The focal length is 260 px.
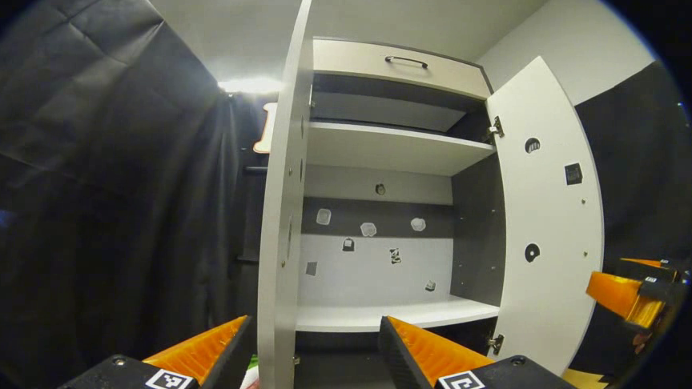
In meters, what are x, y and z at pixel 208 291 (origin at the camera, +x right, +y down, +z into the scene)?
(-0.534, 0.436, 0.833)

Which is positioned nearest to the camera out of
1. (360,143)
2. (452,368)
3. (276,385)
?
(452,368)

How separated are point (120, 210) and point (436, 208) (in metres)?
0.92

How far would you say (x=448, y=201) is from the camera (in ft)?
2.56

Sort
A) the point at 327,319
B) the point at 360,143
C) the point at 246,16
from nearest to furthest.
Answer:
the point at 327,319 < the point at 360,143 < the point at 246,16

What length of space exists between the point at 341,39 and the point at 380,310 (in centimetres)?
81.2

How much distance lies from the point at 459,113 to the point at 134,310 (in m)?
1.21

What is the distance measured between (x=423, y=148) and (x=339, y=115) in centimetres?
32.9

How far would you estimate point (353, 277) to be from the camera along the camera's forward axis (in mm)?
692

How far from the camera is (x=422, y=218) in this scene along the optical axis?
755mm

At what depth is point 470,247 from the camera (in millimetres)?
638

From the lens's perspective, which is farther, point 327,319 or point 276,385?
point 327,319

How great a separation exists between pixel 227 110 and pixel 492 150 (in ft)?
3.51

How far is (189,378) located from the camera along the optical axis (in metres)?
0.06

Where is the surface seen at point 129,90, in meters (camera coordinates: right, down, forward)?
(-0.576, -0.338, 0.451)

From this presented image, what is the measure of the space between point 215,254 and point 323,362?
2.055 feet

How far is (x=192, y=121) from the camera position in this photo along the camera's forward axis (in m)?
0.81

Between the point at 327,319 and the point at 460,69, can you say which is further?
the point at 460,69

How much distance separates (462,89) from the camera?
595mm

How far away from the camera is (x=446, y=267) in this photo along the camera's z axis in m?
0.73

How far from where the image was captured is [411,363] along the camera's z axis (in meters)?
0.09

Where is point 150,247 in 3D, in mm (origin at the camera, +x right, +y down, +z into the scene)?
(-592, 180, 595)

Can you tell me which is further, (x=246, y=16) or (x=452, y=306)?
(x=246, y=16)
